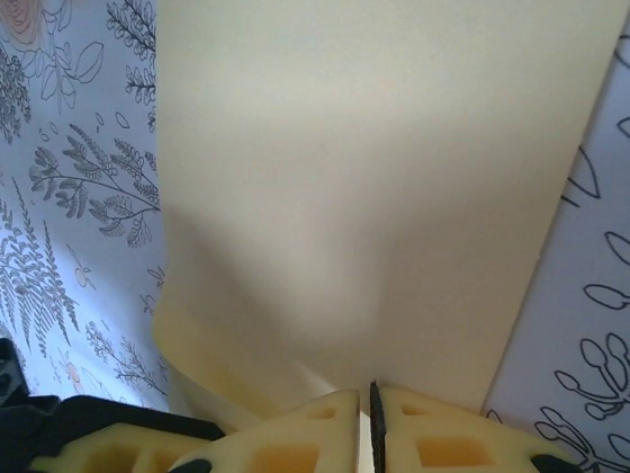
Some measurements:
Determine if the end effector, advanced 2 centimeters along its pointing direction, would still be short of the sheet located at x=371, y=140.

No.

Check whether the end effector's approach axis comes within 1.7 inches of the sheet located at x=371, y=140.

No.

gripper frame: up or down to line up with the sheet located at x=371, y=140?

Up.

